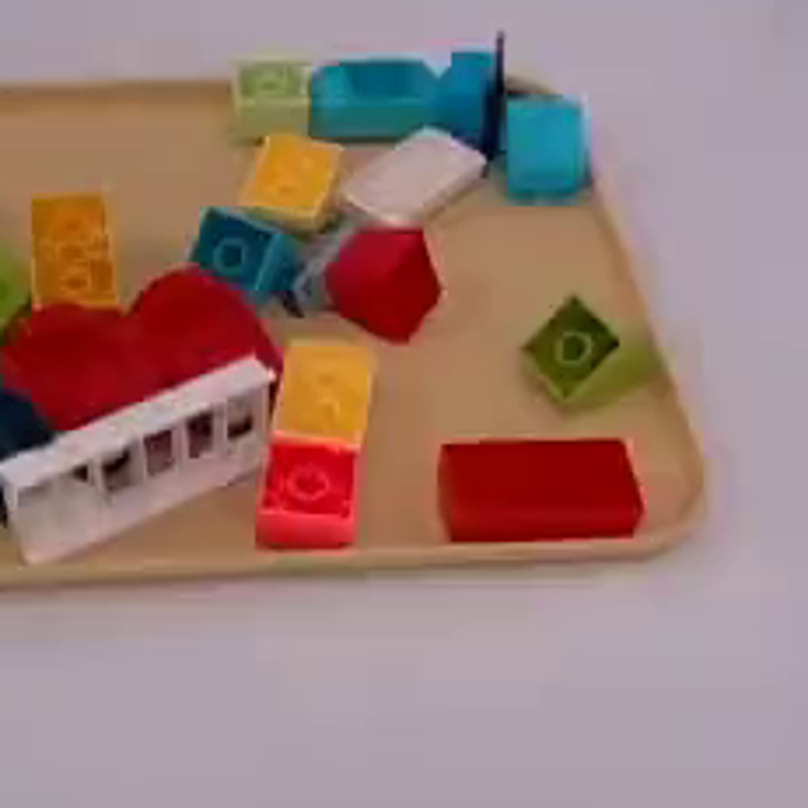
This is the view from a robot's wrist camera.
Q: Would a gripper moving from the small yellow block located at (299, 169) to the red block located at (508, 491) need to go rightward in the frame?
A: yes
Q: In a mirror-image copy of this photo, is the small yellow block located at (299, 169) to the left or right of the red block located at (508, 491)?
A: right
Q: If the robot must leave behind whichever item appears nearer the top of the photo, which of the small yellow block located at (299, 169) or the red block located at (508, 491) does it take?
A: the red block
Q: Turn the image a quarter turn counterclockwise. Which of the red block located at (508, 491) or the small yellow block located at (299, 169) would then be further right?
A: the red block
